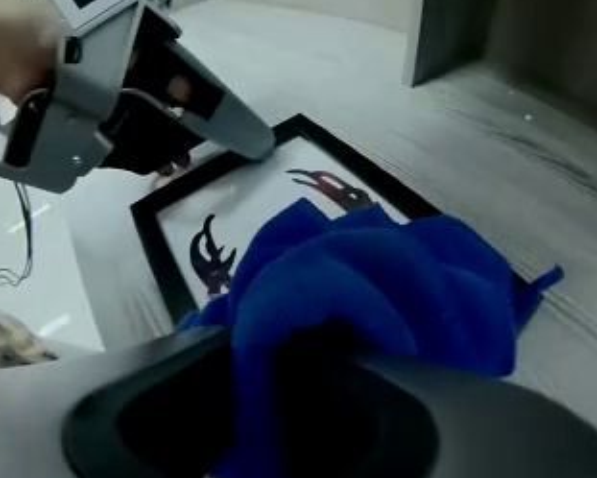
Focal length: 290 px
The camera sees the spot at pixel <112, 340> at a depth of 15cm.
Straight-line distance, the blue cloth at <367, 283> to the spot at pixel <246, 436>: 7cm.
The blue cloth at <367, 283> is at a depth of 10cm.
Of the spot at pixel <265, 208> and the spot at pixel <246, 436>, the more distant from the viewpoint is the spot at pixel <265, 208>.
In the comparison between the spot at pixel <221, 6> and the spot at pixel <283, 156>, the closer to the camera is the spot at pixel <283, 156>.
